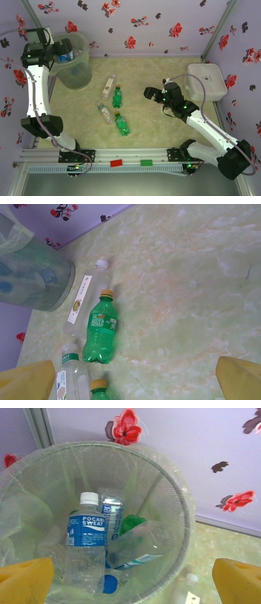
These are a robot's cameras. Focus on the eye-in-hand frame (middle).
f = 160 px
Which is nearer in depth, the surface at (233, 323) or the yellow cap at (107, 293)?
the surface at (233, 323)
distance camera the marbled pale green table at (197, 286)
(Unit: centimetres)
around 29.2 cm
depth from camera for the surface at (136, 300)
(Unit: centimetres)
around 36.6 cm
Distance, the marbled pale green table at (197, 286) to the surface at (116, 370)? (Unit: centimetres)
around 23.1 cm
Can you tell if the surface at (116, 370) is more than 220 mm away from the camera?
yes
